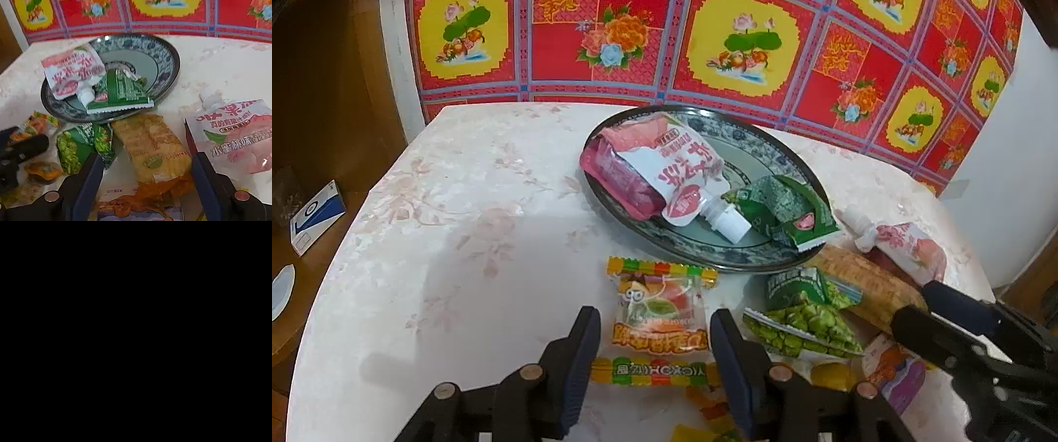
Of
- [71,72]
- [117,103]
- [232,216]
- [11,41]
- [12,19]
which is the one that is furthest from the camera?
[11,41]

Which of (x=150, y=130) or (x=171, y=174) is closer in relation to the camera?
(x=171, y=174)

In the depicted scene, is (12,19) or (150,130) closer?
(150,130)

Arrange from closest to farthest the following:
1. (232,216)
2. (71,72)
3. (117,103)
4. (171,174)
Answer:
(232,216)
(171,174)
(117,103)
(71,72)

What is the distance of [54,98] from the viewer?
23.2cm

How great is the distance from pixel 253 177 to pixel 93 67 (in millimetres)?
198

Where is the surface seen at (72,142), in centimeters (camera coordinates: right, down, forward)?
(-4.9, 2.5, 15.3)

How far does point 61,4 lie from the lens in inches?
13.65

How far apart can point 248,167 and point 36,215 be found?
4.77 inches

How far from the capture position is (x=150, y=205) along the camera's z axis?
0.413ft

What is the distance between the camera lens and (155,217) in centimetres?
11.9

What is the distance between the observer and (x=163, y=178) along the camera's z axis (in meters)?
0.114

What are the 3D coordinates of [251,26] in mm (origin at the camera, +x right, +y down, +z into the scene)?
(179, -130, 263)

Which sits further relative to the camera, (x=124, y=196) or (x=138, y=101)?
(x=138, y=101)

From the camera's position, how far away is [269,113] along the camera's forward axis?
0.431 feet

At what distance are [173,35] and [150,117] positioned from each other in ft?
0.612

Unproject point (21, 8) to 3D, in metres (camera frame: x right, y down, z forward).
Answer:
(-0.271, -0.232, 0.378)

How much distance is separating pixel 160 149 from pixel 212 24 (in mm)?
247

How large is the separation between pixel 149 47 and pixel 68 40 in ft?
0.616

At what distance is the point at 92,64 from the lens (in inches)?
9.03

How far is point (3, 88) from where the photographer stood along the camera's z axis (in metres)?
0.301

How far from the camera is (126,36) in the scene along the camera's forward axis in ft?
0.969

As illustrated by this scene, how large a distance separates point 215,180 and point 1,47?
0.576 meters
